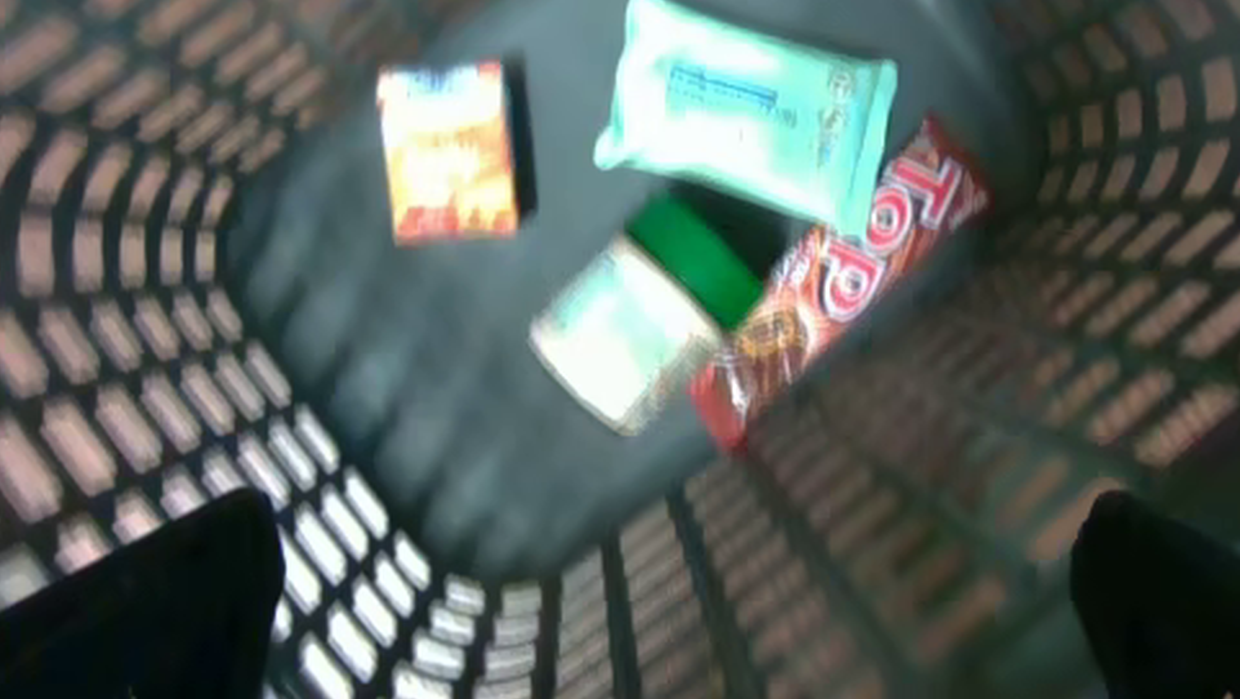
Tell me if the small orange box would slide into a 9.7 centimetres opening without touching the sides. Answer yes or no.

yes

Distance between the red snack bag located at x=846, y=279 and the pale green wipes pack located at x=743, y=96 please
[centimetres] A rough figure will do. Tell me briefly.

10 centimetres

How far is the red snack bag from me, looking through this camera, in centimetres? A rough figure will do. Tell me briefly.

Roughly 38 centimetres from the viewpoint.

